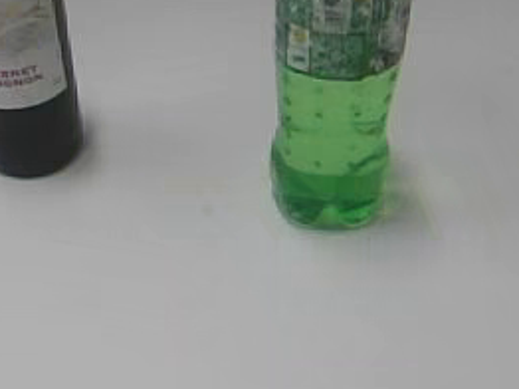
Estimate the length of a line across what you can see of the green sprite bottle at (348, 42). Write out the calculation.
Physical size ≈ 5.3 cm
Edge pixels: (276, 41), (403, 44)
Size in the image = √((403 - 276)² + (44 - 41)²) = 127 px
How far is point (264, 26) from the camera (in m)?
0.62
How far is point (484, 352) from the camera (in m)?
0.43
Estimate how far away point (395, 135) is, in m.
0.54
